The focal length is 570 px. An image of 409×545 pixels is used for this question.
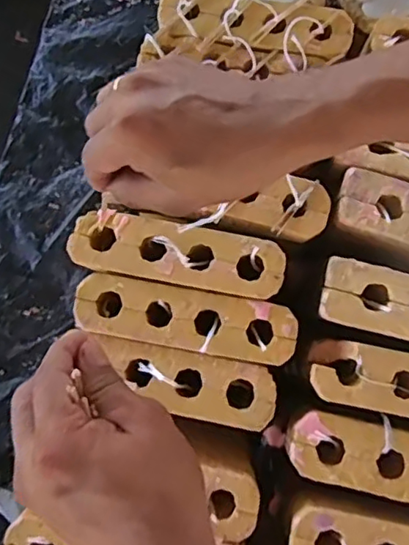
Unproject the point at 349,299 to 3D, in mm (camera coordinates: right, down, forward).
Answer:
(105, 17, 420)

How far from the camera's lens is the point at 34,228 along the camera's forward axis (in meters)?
0.625

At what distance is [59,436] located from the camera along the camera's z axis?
292 millimetres

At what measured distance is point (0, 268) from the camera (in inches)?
24.72

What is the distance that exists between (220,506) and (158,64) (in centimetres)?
29.5

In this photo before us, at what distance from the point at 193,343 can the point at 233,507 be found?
0.109 metres

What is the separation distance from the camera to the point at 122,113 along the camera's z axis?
0.289m

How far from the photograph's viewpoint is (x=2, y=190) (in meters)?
0.631

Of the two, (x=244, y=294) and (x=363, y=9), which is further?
(x=363, y=9)

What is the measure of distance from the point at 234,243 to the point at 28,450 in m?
0.195

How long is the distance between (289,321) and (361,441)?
0.093 meters

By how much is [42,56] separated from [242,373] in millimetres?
447

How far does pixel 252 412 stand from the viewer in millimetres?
416

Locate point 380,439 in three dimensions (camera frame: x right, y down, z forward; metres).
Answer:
(0.122, 0.111, 0.417)

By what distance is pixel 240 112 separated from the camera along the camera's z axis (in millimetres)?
293

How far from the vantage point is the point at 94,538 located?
0.296m

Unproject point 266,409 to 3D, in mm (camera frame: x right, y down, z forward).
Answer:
(43, 91, 417)

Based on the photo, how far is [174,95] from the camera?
29.2 centimetres

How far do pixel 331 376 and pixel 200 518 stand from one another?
156 millimetres
